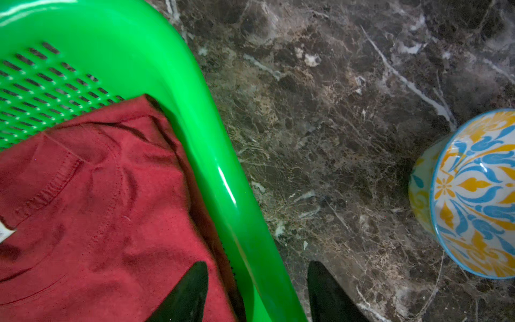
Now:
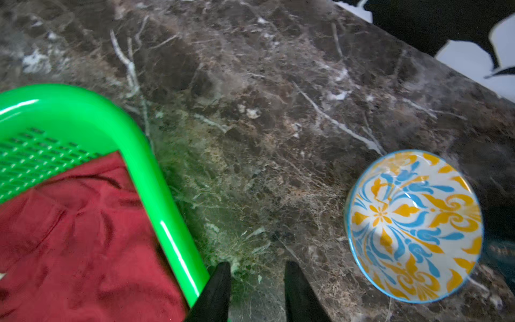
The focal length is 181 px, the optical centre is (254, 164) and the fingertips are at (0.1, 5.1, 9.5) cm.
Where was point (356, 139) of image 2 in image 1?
[425, 102]
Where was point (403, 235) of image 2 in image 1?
[466, 210]
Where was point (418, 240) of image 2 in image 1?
[484, 216]
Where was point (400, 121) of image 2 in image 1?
[476, 85]
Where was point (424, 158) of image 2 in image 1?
out of view
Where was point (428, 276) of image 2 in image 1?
[502, 253]
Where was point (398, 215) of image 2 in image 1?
[463, 189]
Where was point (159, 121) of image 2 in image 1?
[202, 59]
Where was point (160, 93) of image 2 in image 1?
[205, 24]
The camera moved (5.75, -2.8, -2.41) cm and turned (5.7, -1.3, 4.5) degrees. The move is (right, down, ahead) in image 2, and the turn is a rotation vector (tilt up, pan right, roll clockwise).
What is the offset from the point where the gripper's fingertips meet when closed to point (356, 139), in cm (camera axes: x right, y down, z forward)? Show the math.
Match in image 1: (425, 102)
Lens distortion: small
With the camera's turn undone = (425, 102) rotated by (-5.7, 1.3, -4.5) degrees = (423, 107)
Disparity in x = 423 - 356 = 67 px
Pixels from centre = 423 - 254 = 169 px
Depth = (focal length × move right - pixels from centre × move ahead) / disparity = (181 × 5.75 - 169 × (-2.41)) / 67 = (1040.75 - (-407.29)) / 67 = 1448.04 / 67 = 21.6 cm
Right of the camera ≈ 12.2 cm
Down from the camera ≈ -2.8 cm
From the fingertips = (right, down, depth) - fingertips = (12.2, -2.8, 21.6) - (0.1, 5.1, 9.5) = (12.1, -7.9, 12.1) cm
Would the fingertips close on that exact spot? no
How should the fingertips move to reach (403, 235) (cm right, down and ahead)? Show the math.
Match in image 1: (466, 210)
Lens distortion: small
With the camera's turn undone = (466, 210) rotated by (-5.7, 1.3, -4.5) degrees = (486, 213)
Disparity in x = 486 - 403 = 83 px
Pixels from centre = 486 - 254 = 232 px
Depth = (focal length × move right - pixels from centre × move ahead) / disparity = (181 × 5.75 - 232 × (-2.41)) / 83 = (1040.75 - (-559.12)) / 83 = 1599.87 / 83 = 19.3 cm
Right of the camera ≈ 15.9 cm
Down from the camera ≈ 7.0 cm
From the fingertips = (right, down, depth) - fingertips = (15.9, 7.0, 19.3) - (0.1, 5.1, 9.5) = (15.8, 1.9, 9.8) cm
Would the fingertips close on that exact spot? no
